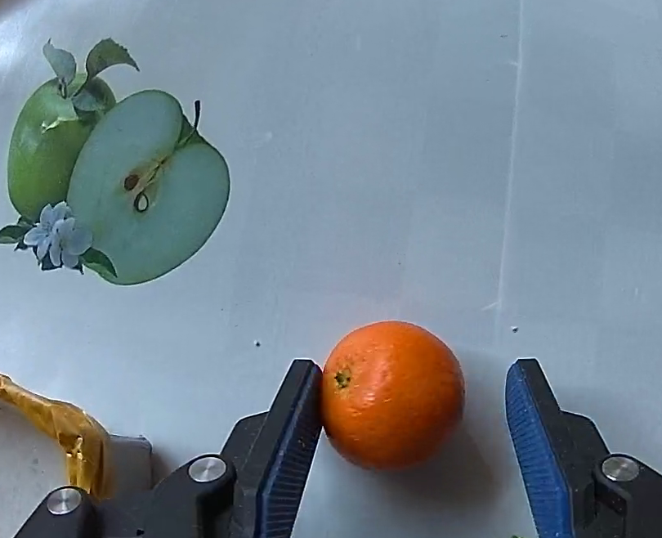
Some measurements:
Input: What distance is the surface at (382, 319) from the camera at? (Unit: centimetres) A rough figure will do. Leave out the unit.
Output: 13
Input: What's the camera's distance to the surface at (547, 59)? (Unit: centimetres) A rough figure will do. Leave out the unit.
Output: 14
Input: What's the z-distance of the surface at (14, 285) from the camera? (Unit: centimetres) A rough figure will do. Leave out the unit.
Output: 15
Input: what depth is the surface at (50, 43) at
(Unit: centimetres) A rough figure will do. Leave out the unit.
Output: 16
